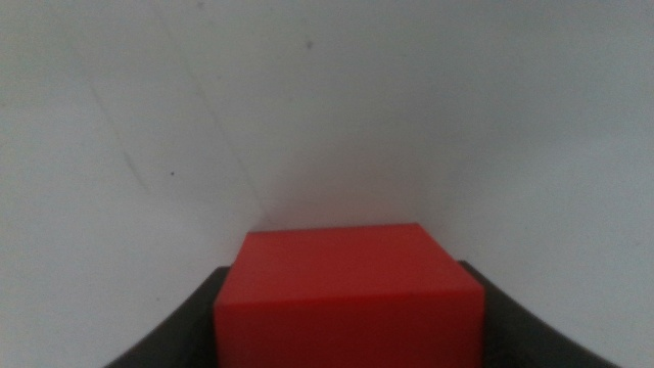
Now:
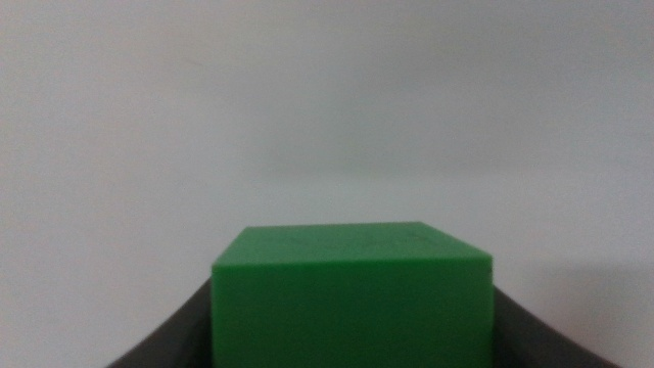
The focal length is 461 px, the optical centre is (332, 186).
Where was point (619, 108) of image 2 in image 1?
out of view
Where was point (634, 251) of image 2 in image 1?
[490, 75]
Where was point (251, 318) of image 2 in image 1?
moved
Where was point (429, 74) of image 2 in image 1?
out of view
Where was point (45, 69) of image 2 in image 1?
out of view
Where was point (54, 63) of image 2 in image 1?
out of view
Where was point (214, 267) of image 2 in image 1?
moved
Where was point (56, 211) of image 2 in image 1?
out of view
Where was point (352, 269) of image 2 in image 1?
moved
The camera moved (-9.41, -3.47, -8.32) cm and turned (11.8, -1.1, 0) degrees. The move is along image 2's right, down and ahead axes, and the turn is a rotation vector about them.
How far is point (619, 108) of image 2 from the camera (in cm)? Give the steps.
In image 1: out of view, so can't triangulate
Depth ≈ 21.7 cm
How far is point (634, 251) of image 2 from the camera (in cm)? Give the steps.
In image 1: (490, 75)
Lens distortion: small
Corrected for the turn = (490, 75) rotated by (-11.8, 1.1, 0) degrees = (495, 172)
Shift in x = 495 - 634 = -139 px
Pixels from centre = 495 - 332 = 163 px
Depth = (focal length · move right - pixels from centre · move ahead) / shift = (461 · (-9.41) - 163 · (-8.32)) / (-139) = (-4338.01 - (-1356.16)) / (-139) = -2981.85 / (-139) = 21.5 cm
